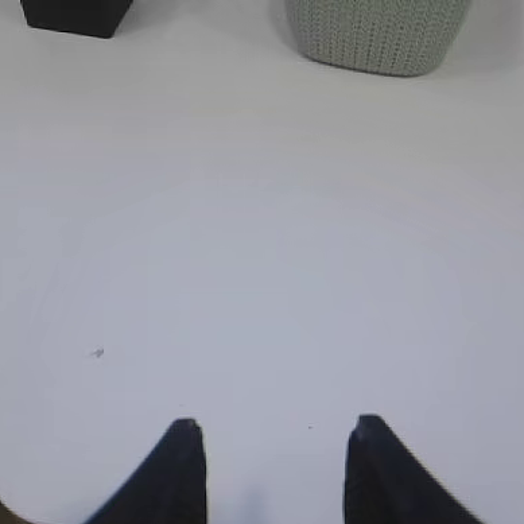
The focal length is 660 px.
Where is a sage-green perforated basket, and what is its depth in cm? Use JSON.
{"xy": [381, 37], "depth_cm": 50.1}
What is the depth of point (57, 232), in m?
0.42
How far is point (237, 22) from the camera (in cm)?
56.7
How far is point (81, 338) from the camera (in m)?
0.38
